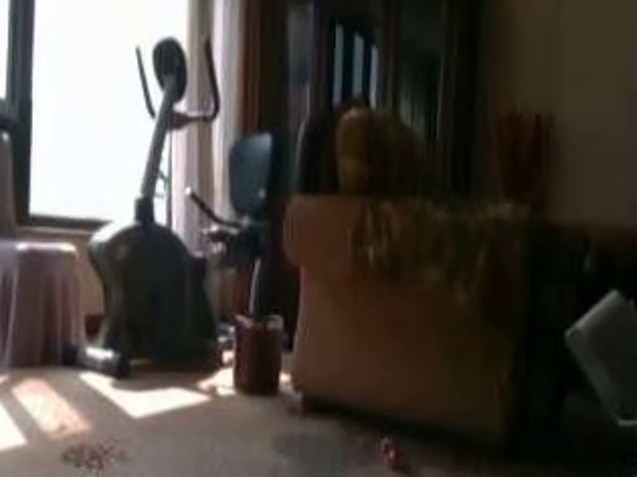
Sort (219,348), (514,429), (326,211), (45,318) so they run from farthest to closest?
(219,348), (45,318), (326,211), (514,429)

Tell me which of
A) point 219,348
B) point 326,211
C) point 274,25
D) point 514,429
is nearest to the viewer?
point 514,429

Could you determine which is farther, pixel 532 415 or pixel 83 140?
pixel 83 140

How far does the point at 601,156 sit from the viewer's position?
4.33 metres

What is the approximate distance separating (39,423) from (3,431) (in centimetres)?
15.2

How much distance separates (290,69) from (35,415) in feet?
11.18

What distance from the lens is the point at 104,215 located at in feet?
13.89

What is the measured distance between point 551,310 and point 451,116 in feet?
6.85

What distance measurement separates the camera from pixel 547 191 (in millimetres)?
4414

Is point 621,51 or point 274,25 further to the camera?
point 274,25

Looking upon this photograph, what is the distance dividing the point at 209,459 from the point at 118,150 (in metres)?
2.75

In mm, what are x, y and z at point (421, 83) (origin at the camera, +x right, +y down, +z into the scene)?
(656, -765, 4555)

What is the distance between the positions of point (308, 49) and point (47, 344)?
9.095ft

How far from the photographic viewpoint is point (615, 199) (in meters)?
4.28

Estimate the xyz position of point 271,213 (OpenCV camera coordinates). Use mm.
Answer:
(-296, -112, 3967)

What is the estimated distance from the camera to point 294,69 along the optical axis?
5166 mm

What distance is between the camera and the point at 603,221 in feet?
14.05

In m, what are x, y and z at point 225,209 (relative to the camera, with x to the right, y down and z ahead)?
(-0.723, -0.165, 4.960)

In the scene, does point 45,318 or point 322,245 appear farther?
point 45,318

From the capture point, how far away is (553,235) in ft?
7.63

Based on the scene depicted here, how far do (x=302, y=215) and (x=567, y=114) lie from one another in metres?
2.46

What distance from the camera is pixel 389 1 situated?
4.66 m

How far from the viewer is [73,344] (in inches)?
121.51
